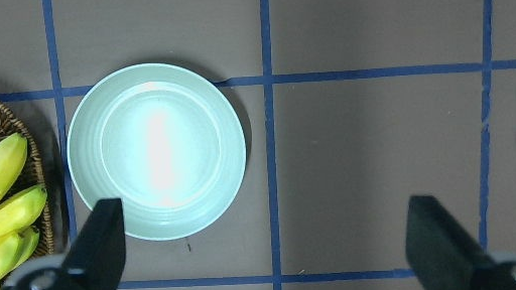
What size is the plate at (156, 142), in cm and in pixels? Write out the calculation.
True span: about 19.4 cm
Opposite edges: (68, 151), (245, 151)
Span in the image = 245 - 68 = 177 px
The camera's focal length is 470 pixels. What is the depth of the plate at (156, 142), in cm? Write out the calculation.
Depth = focal length * true span / span in the image = 470 * 19.4 / 177 = 51.5 cm
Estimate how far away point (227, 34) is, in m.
0.509
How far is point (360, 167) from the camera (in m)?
0.529
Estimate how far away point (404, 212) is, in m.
0.538
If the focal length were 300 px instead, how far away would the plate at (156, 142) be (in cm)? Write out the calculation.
Depth = focal length * true span / span in the image = 300 * 19.4 / 177 = 32.9 cm
